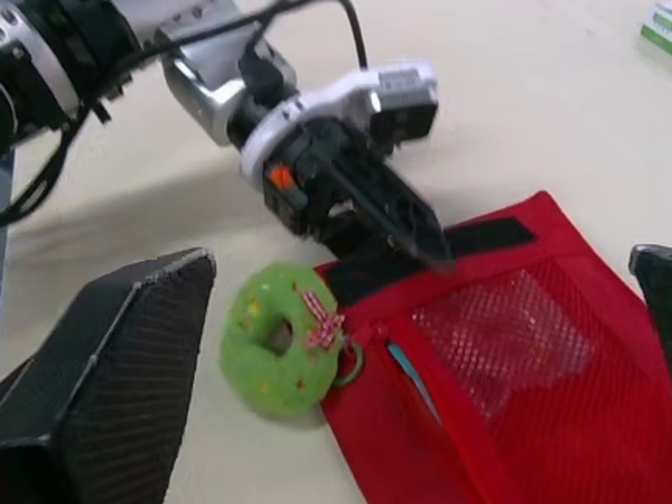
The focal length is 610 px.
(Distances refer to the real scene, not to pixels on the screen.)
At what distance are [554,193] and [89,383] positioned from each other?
387mm

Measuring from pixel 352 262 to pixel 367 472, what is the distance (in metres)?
0.116

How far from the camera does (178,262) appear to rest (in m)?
0.091

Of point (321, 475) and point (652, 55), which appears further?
point (652, 55)

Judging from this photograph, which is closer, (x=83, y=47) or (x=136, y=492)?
(x=136, y=492)

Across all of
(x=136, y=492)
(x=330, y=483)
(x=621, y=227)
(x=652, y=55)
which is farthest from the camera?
(x=652, y=55)

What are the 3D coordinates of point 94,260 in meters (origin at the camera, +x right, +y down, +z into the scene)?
(-0.139, 0.004, 0.351)

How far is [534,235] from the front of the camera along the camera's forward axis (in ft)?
1.174

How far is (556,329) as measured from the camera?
30.5 cm

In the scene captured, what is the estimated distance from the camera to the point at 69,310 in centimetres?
7.4

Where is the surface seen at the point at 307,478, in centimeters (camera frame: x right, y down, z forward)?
(-1.2, 9.6, 25.9)

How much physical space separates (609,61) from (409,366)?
0.438 m

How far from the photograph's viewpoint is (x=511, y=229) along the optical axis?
0.359m

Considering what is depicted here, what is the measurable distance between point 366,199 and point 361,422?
103mm

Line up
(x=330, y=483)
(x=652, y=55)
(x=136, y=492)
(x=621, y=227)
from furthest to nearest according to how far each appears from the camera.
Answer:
(x=652, y=55) → (x=621, y=227) → (x=330, y=483) → (x=136, y=492)

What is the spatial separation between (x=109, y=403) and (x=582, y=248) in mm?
334

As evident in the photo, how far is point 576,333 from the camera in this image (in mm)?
304

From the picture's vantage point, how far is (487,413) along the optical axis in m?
0.267

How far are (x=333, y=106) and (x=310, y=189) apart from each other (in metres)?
0.047

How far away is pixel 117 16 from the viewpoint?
0.317m

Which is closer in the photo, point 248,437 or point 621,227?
point 248,437

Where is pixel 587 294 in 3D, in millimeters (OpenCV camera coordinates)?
(137, 23, 325)

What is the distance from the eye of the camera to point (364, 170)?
0.973ft
